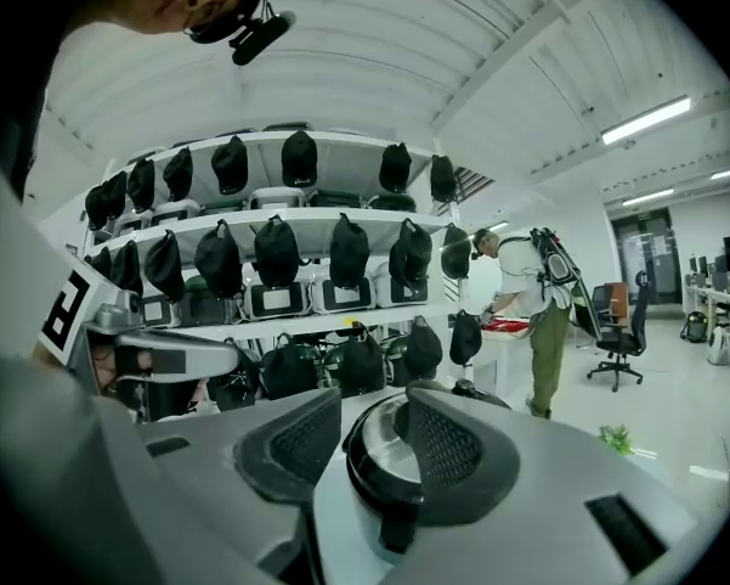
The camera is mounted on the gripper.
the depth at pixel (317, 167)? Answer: 91.6 centimeters
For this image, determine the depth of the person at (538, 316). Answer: 89.1 centimeters
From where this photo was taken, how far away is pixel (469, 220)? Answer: 413.3 centimeters
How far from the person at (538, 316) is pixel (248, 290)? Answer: 165.1 centimeters
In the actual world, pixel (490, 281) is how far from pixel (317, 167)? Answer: 428.9 centimeters
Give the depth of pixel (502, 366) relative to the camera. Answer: 102.9 centimeters
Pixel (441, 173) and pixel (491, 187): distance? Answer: 322.7 centimeters
